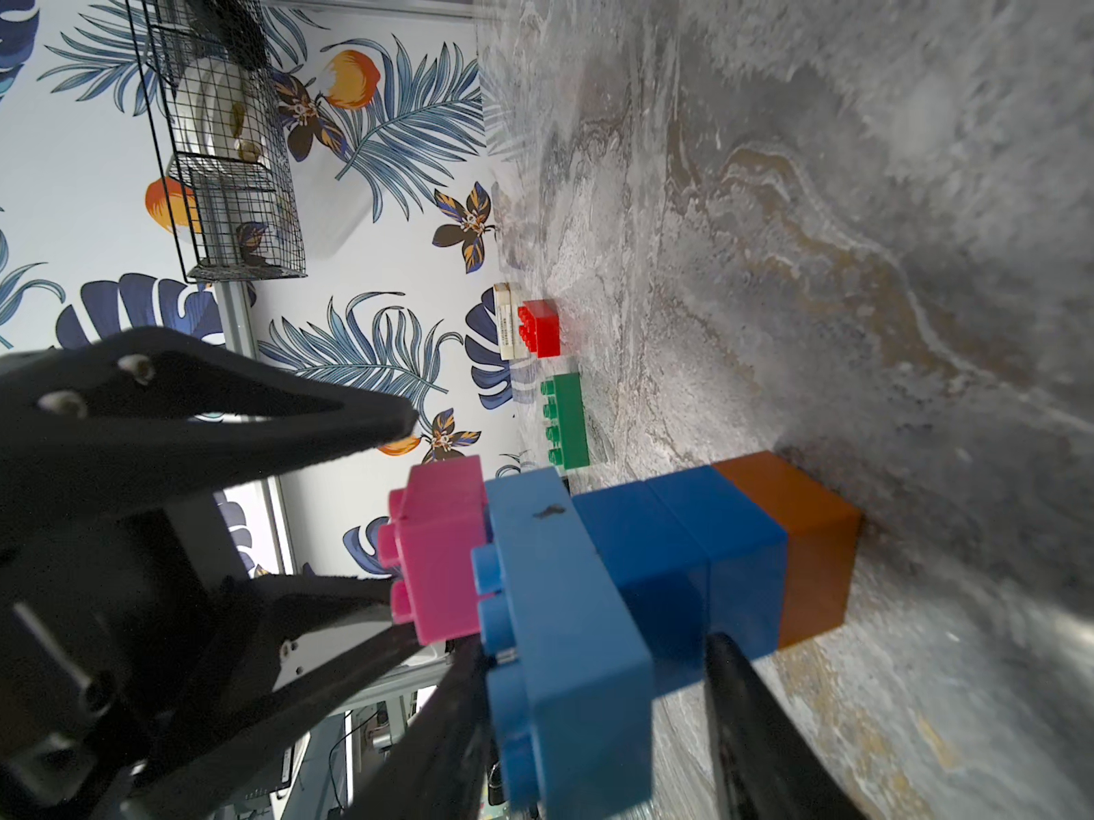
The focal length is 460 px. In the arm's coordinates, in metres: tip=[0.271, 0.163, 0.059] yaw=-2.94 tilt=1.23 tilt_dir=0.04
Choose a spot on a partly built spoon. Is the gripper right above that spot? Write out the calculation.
Partly built spoon: pixel (679, 554)
Where the gripper would land: (832, 595)
Error right in the picture ≈ 0.003 m
Error up in the picture ≈ 0.023 m
Picture right, in the arm's axes = (cos(yaw), sin(yaw)) = (cos(-2.94), sin(-2.94)) = (-0.980, -0.200)
Picture up, in the arm's axes = (-sin(yaw), cos(yaw)) = (0.200, -0.980)
Move = error right × picture right + error up × picture up = 0.003 × (-0.980, -0.200) + 0.023 × (0.200, -0.980) = (0.002, -0.023) m
Goal = tip + move = (0.271, 0.163) + (0.002, -0.023) = (0.273, 0.140) m
Length of the move = √(0.002² + (-0.023)²) = 0.023 m
Lined up (within 0.02 m)? 0.023 ≥ 0.02, so no
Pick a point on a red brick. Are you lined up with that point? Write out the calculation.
Red brick: pixel (541, 326)
Where the gripper would land: (832, 595)
Error right in the picture ≈ -0.286 m
Error up in the picture ≈ 0.019 m
Picture right, in the arm's axes = (cos(yaw), sin(yaw)) = (cos(-2.94), sin(-2.94)) = (-0.980, -0.200)
Picture up, in the arm's axes = (-sin(yaw), cos(yaw)) = (0.200, -0.980)
Move = error right × picture right + error up × picture up = -0.286 × (-0.980, -0.200) + 0.019 × (0.200, -0.980) = (0.284, 0.039) m
Goal = tip + move = (0.271, 0.163) + (0.284, 0.039) = (0.555, 0.202) m
Length of the move = √(0.284² + 0.039²) = 0.287 m
Lined up (within 0.02 m)? 0.287 ≥ 0.02, so no
